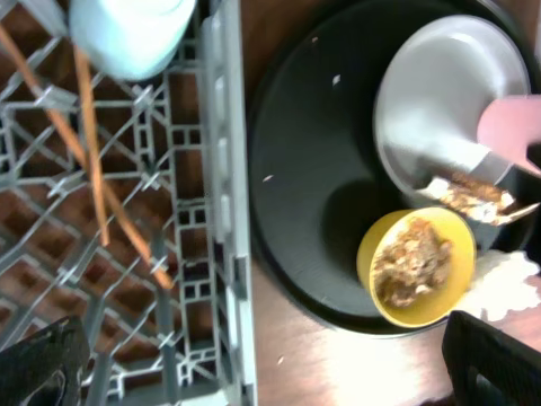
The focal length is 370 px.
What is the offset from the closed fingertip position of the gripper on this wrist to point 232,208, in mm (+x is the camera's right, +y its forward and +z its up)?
(-23, 142, 31)

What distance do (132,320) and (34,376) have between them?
10.26 inches

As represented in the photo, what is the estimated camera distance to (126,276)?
1.007 feet

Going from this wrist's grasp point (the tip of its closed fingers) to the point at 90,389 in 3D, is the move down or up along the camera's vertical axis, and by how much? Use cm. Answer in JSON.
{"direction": "down", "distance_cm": 11.3}

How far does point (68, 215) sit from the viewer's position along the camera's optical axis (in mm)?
289

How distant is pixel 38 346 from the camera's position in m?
0.08

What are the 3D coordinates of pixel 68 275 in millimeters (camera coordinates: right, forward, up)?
(-122, 218, -44)

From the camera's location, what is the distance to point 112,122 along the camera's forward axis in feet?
0.93

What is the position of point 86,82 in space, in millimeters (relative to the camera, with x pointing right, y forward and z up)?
(-132, 260, 86)

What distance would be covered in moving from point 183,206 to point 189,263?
50 millimetres

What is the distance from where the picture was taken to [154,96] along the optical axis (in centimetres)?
28.8

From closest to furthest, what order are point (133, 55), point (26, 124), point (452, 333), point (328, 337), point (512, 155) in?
point (452, 333)
point (133, 55)
point (26, 124)
point (512, 155)
point (328, 337)

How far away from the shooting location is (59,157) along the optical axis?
277 mm

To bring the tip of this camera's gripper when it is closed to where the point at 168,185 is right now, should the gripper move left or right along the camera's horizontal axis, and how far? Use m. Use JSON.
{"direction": "left", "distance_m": 0.083}

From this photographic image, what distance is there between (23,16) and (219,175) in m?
0.18

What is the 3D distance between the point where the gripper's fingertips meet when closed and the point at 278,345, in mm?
305

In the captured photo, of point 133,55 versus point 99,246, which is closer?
point 133,55

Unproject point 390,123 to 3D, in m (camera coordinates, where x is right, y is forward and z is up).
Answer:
(0.120, 0.367, 0.080)

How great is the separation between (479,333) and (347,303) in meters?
0.32

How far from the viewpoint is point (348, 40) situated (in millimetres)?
343

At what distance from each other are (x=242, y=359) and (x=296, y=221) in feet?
0.47

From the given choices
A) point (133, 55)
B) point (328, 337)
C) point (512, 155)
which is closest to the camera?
point (133, 55)

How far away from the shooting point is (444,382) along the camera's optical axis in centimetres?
45.6

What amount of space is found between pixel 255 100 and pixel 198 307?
0.636ft

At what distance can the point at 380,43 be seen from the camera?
0.35m

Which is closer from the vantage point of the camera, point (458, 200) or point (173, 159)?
point (173, 159)

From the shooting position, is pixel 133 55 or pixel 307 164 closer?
pixel 133 55
